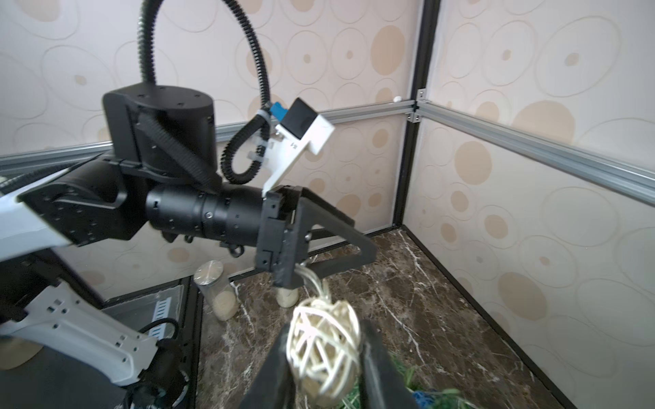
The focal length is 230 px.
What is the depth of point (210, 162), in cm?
19.5
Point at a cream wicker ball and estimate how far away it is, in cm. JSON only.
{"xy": [323, 349], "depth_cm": 7.1}
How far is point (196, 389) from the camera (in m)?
0.502
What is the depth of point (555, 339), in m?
0.489
